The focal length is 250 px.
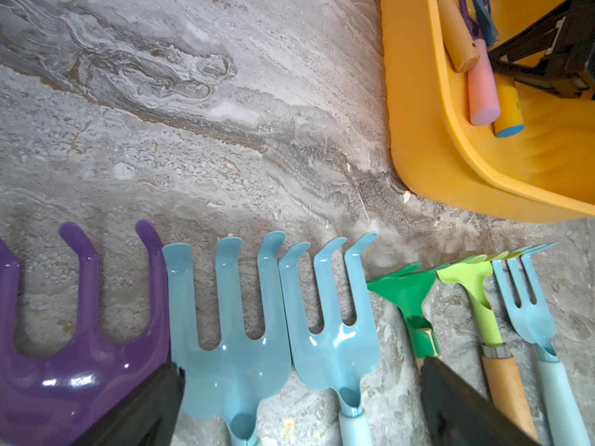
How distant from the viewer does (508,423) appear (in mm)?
62

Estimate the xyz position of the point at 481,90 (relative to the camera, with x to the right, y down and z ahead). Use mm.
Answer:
(191, -129, 259)

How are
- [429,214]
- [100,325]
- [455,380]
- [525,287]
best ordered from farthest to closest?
1. [525,287]
2. [429,214]
3. [100,325]
4. [455,380]

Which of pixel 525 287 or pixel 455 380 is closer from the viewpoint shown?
pixel 455 380

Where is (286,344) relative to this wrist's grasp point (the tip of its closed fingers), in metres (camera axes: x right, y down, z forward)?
(-0.008, 0.017, 0.056)

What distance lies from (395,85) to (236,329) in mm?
215

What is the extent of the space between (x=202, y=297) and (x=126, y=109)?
117 mm

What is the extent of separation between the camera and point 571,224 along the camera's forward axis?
0.310 m

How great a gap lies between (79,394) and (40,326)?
3.7 cm

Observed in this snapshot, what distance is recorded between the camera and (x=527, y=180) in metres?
0.282

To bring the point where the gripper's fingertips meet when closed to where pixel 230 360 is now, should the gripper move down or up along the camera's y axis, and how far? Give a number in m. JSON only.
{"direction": "down", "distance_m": 0.019}

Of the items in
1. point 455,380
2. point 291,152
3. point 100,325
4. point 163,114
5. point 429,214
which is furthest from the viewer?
point 429,214

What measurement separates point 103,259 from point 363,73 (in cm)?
24.7

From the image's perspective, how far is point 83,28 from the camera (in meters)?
0.158

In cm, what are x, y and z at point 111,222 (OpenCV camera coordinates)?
(-10.3, 0.0, 13.9)

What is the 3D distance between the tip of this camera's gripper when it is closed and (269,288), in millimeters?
66

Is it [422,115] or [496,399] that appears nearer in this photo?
[422,115]

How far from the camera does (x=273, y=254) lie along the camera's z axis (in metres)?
0.160

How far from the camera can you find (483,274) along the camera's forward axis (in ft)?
0.744

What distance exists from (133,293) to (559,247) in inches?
16.70

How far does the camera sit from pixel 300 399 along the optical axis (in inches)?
5.96

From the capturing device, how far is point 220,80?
183 mm

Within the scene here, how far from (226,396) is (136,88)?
18.0 cm

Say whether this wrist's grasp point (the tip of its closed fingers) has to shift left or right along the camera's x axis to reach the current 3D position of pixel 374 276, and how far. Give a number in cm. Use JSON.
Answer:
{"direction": "right", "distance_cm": 5.8}

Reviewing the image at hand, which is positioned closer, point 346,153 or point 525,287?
point 346,153

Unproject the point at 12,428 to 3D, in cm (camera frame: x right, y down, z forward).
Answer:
(-11.5, 7.8, 10.0)

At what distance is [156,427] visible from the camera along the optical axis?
8.0cm
